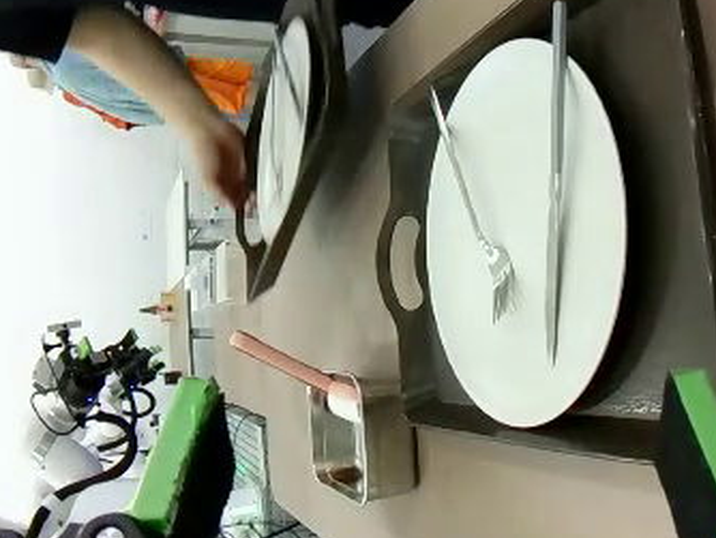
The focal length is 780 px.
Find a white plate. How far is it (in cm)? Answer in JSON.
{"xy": [498, 114], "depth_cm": 55.1}
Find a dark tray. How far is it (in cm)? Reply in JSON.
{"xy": [633, 13], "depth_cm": 44.0}
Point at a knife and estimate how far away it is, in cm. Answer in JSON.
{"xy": [560, 7], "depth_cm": 46.2}
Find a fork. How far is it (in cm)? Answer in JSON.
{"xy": [498, 264], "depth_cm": 54.6}
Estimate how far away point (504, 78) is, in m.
0.540
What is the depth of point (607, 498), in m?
0.445
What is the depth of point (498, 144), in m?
0.554
